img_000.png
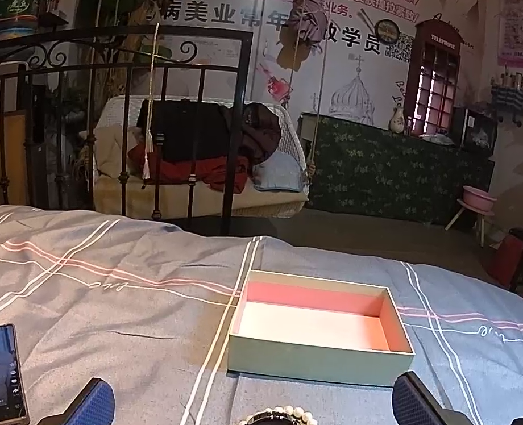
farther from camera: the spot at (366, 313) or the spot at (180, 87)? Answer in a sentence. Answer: Measured from the camera, the farther of the spot at (366, 313) and the spot at (180, 87) is the spot at (180, 87).
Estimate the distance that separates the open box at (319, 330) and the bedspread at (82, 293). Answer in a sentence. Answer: distance from the open box at (319, 330) to the bedspread at (82, 293) is roughly 336 millimetres
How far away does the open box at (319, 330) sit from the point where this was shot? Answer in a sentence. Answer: The distance from the camera to the open box at (319, 330) comes out to 431 millimetres.
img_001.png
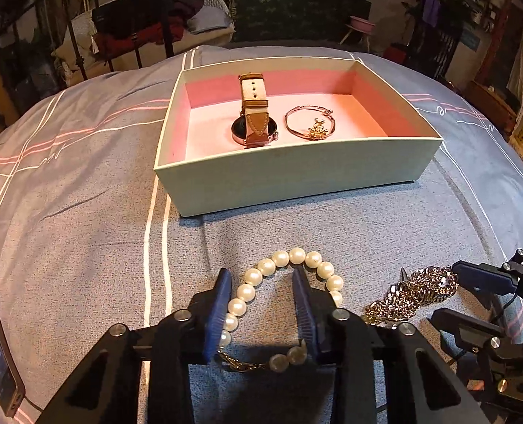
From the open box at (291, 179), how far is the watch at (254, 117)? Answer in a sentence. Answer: The open box at (291, 179) and the watch at (254, 117) sit about 53 millimetres from each other.
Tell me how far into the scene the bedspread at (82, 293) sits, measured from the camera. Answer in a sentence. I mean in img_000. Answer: Looking through the camera, the bedspread at (82, 293) is about 443 millimetres away.
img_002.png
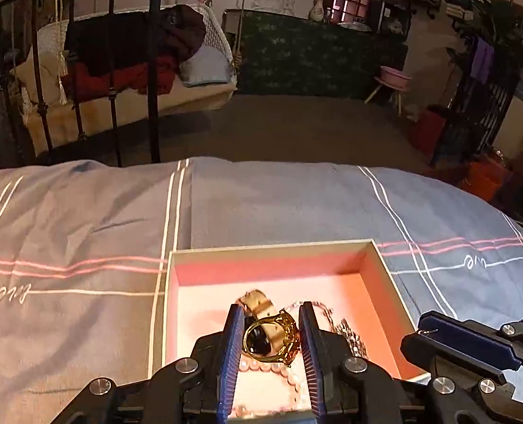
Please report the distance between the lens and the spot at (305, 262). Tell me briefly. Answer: The spot at (305, 262) sits 282 millimetres from the camera.
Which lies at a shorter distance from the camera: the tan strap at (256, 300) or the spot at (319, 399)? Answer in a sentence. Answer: Looking at the tan strap at (256, 300) and the spot at (319, 399), the camera sits closer to the spot at (319, 399).
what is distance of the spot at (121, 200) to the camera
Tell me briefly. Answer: The spot at (121, 200) is at a depth of 368 millimetres.
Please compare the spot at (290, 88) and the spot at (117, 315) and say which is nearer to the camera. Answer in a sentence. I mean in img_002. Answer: Comparing the spot at (290, 88) with the spot at (117, 315), the nearer to the camera is the spot at (117, 315).
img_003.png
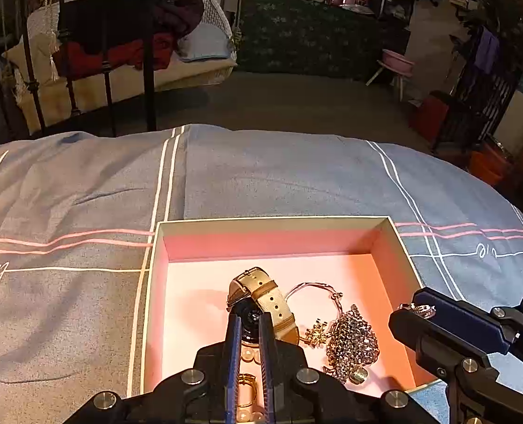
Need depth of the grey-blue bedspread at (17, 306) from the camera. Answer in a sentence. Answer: The depth at the grey-blue bedspread at (17, 306) is 177 millimetres.
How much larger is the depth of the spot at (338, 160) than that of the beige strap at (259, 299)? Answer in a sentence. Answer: In this image, the spot at (338, 160) is behind the beige strap at (259, 299) by roughly 229 millimetres.
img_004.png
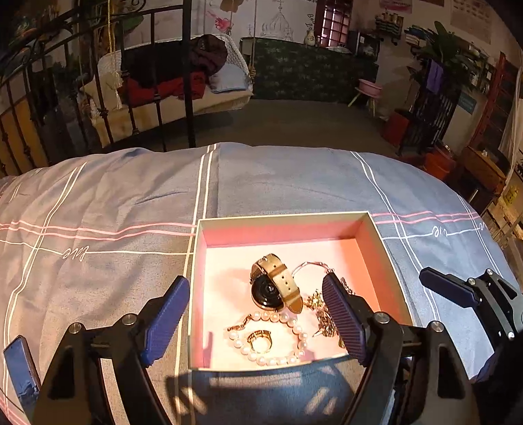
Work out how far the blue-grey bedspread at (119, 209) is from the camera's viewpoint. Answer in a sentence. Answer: The blue-grey bedspread at (119, 209) appears at a camera distance of 280 millimetres.
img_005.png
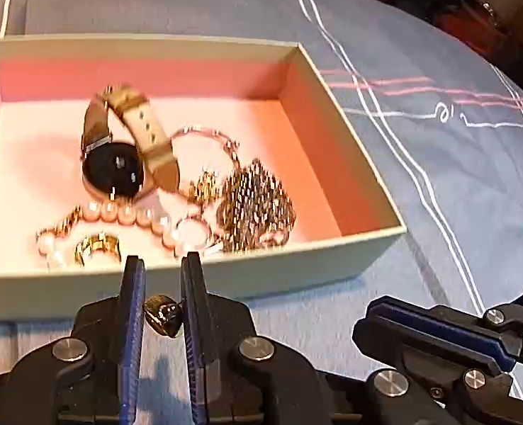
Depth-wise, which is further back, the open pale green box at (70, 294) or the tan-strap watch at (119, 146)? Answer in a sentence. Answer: As for the open pale green box at (70, 294) and the tan-strap watch at (119, 146), the farther away is the tan-strap watch.
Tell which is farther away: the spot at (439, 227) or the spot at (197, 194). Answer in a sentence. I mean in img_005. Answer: Comparing the spot at (197, 194) and the spot at (439, 227), the more distant object is the spot at (439, 227).
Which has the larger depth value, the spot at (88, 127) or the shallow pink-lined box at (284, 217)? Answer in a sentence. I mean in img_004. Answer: Between the spot at (88, 127) and the shallow pink-lined box at (284, 217), the object deeper in the scene is the spot at (88, 127).
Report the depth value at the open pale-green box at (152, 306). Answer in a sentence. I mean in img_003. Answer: From the lens, the open pale-green box at (152, 306) is about 171 millimetres away.
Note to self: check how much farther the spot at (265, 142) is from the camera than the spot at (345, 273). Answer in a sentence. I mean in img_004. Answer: The distance from the camera to the spot at (265, 142) exceeds that to the spot at (345, 273) by 1242 millimetres.
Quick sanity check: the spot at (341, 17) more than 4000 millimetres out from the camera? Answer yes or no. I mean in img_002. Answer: No.
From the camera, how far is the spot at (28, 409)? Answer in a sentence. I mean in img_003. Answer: From where the picture was taken, the spot at (28, 409) is about 118 millimetres away.
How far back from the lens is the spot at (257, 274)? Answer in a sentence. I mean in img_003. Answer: From the lens, the spot at (257, 274) is about 178 millimetres away.
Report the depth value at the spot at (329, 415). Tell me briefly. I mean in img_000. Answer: The depth of the spot at (329, 415) is 287 millimetres.
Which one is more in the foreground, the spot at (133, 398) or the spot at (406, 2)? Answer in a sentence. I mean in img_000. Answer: Depth-wise, of the spot at (133, 398) and the spot at (406, 2), the nearer is the spot at (133, 398).
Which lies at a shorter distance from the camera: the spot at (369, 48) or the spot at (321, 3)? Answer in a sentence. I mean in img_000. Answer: For the spot at (369, 48) versus the spot at (321, 3), closer to the camera is the spot at (321, 3).
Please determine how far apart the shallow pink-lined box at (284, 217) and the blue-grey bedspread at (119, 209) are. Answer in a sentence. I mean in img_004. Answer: The distance from the shallow pink-lined box at (284, 217) to the blue-grey bedspread at (119, 209) is 255 millimetres.
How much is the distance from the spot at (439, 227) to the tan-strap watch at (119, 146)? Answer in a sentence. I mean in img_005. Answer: The direct distance between the spot at (439, 227) and the tan-strap watch at (119, 146) works out to 226 millimetres.
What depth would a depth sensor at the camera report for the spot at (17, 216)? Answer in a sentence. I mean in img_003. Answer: The spot at (17, 216) appears at a camera distance of 253 millimetres.
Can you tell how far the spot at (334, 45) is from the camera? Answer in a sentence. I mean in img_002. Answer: The distance from the camera to the spot at (334, 45) is 2285 millimetres.
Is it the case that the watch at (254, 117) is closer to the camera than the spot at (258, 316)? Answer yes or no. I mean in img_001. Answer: No.
